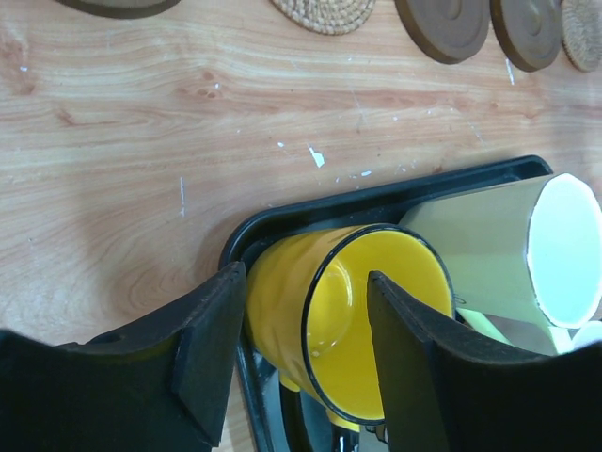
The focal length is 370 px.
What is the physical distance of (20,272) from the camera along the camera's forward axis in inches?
6.54

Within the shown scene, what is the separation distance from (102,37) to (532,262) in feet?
0.79

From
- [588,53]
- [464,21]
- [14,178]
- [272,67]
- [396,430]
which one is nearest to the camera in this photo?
[396,430]

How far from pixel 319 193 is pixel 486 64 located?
0.23 metres

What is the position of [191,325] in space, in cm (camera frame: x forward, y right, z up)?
(8.5, -2.7, -2.2)

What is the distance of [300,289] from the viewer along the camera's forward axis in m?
0.15

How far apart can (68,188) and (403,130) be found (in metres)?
0.23

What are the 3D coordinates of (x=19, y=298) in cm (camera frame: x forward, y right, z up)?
(16.6, -13.1, -3.2)

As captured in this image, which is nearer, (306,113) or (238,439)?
(238,439)

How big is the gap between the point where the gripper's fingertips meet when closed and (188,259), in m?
0.09

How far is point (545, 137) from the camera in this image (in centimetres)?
39.3

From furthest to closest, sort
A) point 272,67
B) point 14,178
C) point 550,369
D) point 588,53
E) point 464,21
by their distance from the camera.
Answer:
point 588,53, point 464,21, point 272,67, point 14,178, point 550,369

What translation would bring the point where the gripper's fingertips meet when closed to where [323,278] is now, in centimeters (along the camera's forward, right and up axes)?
(8.2, 1.1, -1.2)

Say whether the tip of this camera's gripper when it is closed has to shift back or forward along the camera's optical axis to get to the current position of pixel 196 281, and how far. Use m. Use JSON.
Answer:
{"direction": "forward", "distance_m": 0.056}

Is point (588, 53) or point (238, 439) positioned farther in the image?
point (588, 53)

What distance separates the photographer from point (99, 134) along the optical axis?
18.4 centimetres

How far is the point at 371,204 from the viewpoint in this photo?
0.835 ft

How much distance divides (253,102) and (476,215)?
14.8cm

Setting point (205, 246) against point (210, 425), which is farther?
point (205, 246)

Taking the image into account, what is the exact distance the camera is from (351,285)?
0.24 m

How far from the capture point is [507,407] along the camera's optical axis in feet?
0.16

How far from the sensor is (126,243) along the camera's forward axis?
0.619 ft

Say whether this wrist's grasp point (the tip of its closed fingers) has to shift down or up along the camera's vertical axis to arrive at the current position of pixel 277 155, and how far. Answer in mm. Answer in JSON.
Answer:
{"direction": "up", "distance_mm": 65}

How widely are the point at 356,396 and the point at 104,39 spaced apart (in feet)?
0.73

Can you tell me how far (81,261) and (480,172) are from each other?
0.942 feet

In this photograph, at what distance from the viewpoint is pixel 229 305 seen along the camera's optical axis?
0.383 ft

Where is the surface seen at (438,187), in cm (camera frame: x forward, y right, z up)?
(28.4, 10.2, 3.2)
